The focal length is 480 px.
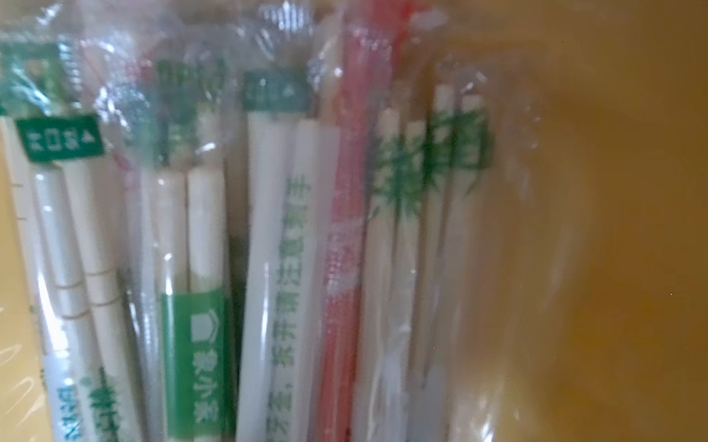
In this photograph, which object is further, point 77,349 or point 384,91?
point 384,91

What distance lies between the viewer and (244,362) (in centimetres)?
9.2

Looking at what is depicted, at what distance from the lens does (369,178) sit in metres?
0.102

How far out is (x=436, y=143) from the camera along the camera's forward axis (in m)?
0.106

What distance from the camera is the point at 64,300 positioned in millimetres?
75

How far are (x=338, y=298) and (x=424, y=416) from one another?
3.4 centimetres

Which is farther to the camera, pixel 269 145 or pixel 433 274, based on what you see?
pixel 433 274

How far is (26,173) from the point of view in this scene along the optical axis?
71 mm

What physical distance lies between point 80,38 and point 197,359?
0.185 feet

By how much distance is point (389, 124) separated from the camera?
0.332 ft

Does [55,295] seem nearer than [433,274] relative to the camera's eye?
Yes

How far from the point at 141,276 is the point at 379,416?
5.9 cm

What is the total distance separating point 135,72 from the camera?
0.078 metres

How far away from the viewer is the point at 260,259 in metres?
0.092

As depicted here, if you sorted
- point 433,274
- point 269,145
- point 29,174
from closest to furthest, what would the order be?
point 29,174, point 269,145, point 433,274

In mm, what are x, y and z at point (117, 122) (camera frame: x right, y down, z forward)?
(-40, -15, 77)

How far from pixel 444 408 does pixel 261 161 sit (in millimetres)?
68

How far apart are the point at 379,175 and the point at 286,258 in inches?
0.99

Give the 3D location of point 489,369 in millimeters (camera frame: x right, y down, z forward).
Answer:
(31, 34, 120)

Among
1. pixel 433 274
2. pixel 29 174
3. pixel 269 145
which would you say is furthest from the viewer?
pixel 433 274

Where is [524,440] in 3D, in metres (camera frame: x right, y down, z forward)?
(0.037, 0.046, 0.112)

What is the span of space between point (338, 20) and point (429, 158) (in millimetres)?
32

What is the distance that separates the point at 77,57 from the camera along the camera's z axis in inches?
2.94
